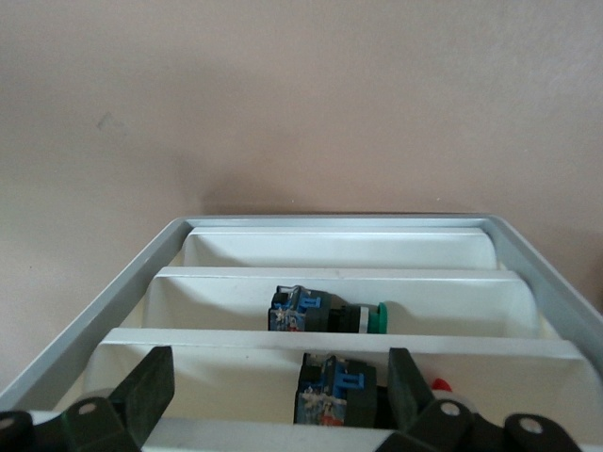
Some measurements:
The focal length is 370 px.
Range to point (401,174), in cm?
30.3 cm
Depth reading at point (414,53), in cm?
26.3 cm
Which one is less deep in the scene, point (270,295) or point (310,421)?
point (310,421)
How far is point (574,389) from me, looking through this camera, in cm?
17.9 cm
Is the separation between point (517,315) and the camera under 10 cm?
no
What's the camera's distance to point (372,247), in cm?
30.8 cm
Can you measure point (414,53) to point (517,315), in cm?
19.5 cm
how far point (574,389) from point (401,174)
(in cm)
18.4 cm
